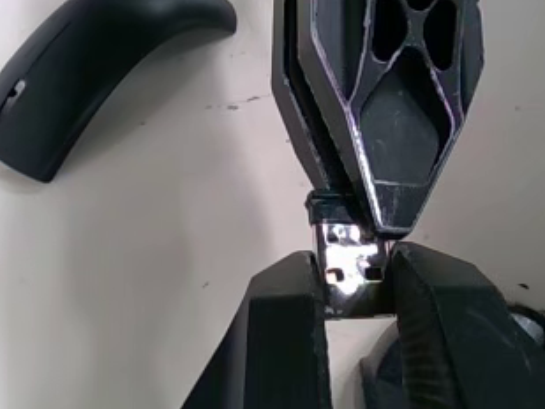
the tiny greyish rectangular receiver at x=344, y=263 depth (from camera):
9.7 cm
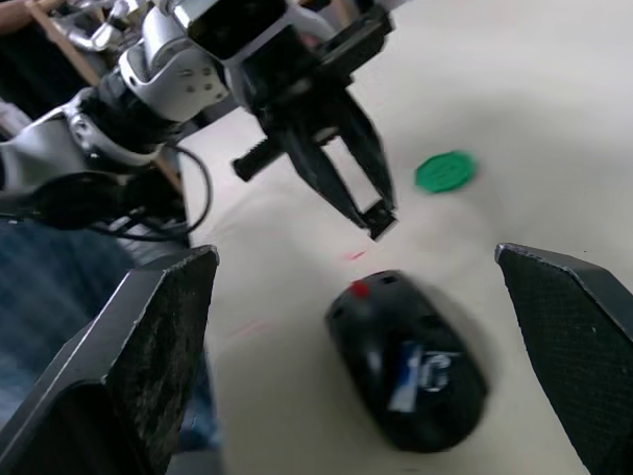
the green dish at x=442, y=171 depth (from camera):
31.7 cm
